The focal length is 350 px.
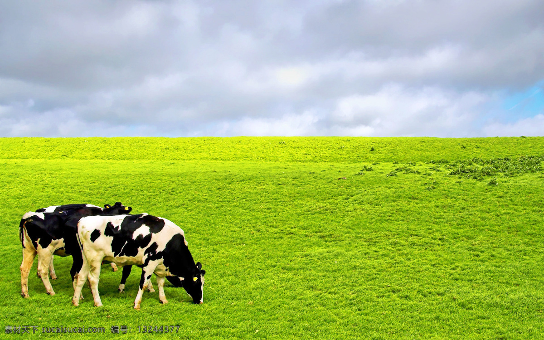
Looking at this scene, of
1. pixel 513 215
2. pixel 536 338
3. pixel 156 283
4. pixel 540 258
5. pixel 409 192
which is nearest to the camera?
pixel 536 338

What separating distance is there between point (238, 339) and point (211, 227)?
9843 mm

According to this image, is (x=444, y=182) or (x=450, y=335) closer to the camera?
(x=450, y=335)

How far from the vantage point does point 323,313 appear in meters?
10.2

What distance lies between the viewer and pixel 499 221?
1753 cm

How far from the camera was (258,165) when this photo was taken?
31.6m

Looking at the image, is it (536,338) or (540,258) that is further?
(540,258)

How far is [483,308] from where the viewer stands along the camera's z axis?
35.2ft

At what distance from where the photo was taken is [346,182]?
2445cm

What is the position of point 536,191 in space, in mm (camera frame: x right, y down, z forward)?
(15461, 1230, 20547)

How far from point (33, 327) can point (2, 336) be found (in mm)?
618

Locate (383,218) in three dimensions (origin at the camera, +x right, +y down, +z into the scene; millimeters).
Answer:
(5862, 2543, 18547)

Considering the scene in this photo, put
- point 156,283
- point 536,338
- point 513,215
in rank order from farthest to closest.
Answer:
point 513,215, point 156,283, point 536,338

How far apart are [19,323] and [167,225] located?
13.9ft

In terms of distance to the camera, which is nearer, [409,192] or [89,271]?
[89,271]

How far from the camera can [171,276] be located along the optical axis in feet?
34.3

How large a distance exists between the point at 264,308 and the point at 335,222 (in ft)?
29.1

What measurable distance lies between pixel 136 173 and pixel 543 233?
26139mm

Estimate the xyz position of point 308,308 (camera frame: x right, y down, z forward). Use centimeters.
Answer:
(107, 412, 1044)

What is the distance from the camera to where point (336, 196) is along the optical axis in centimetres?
2200

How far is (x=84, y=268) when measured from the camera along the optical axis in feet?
31.8

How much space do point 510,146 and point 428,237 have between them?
27758 mm

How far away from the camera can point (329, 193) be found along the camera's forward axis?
22.5 m
